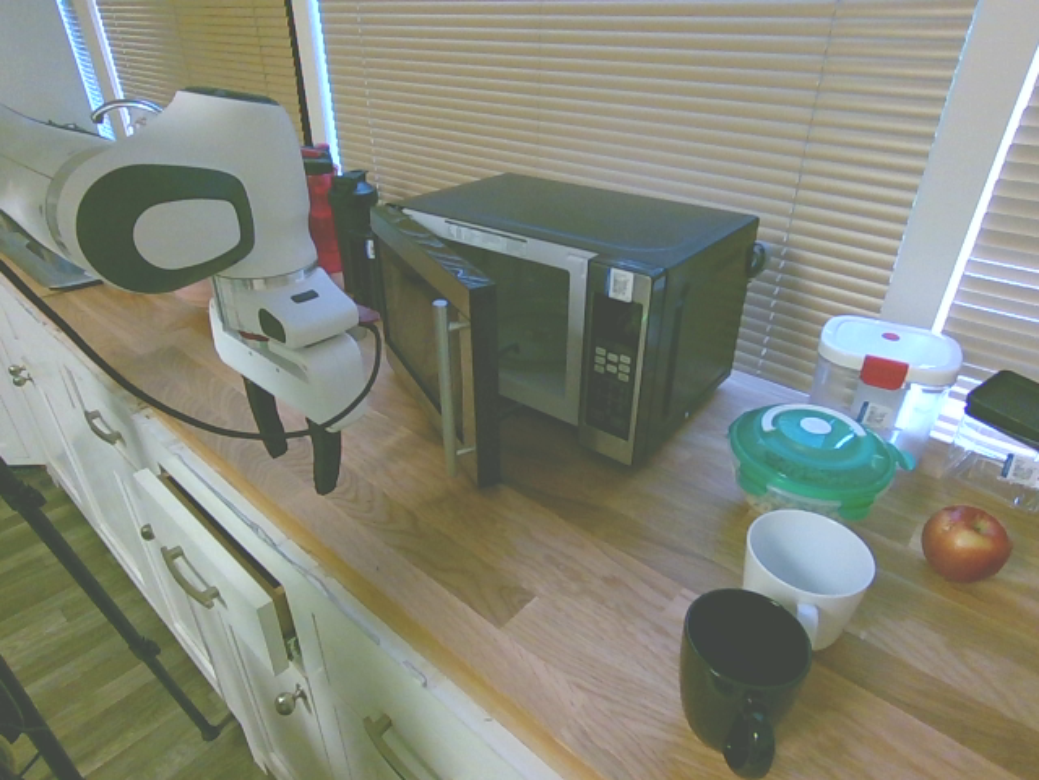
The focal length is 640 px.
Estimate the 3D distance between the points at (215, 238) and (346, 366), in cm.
13.5
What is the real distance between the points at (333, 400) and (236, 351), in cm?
15.0
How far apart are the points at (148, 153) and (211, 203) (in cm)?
4.6
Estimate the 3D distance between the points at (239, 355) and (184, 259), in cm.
18.2
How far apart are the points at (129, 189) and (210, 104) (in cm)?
8.8
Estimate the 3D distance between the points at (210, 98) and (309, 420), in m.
0.262
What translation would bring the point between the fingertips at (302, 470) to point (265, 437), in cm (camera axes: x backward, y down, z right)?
-0.5, -3.2, -3.9
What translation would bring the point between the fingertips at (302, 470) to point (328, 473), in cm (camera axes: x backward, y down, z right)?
4.1, -0.2, 3.8
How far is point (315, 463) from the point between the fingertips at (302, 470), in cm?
6.2
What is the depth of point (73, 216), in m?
0.405
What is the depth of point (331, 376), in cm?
51.3
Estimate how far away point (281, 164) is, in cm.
47.8
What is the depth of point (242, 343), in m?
0.588
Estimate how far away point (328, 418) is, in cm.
52.6
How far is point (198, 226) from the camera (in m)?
0.432
